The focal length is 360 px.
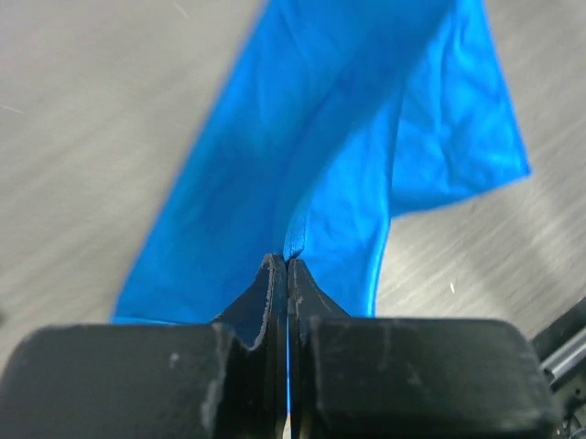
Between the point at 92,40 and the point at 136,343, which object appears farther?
the point at 92,40

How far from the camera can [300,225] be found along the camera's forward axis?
1.025 ft

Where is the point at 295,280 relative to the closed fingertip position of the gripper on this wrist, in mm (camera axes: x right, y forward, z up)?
(4, -34, -1)

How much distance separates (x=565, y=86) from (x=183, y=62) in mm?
366

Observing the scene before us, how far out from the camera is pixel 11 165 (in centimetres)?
28.2

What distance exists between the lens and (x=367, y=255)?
0.322m

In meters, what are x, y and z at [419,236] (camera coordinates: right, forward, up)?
(0.118, 0.336, -0.014)

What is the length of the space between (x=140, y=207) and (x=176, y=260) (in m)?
0.053

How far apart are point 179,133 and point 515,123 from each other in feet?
1.030

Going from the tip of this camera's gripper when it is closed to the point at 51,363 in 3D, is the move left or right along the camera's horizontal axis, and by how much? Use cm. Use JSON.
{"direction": "left", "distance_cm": 1.8}

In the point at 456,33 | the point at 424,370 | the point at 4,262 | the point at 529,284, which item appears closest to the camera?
the point at 424,370

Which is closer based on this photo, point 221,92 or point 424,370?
point 424,370

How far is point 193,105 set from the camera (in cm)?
30.1

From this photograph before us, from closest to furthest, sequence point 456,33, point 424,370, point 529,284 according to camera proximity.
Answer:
point 424,370 → point 456,33 → point 529,284

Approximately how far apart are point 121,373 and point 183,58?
316 mm

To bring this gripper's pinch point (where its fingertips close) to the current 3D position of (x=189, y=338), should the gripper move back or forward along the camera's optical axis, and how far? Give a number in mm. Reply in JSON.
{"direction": "back", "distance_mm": 116}

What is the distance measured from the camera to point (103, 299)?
29.6 cm

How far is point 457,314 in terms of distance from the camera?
1.132ft

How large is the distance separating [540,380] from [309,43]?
1.076 feet

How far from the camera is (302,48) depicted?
0.311 metres

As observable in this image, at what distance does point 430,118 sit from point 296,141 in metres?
0.128

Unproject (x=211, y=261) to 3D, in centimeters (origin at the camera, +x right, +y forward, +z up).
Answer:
(-7.0, 30.6, -3.4)

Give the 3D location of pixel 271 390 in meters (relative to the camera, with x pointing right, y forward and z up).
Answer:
(-0.004, 0.058, -0.027)

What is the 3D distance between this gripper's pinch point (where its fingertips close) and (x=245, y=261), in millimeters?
166

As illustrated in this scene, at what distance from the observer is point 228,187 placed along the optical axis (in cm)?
30.6

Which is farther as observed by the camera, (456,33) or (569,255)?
(569,255)

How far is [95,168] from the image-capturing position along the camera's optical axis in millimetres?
291
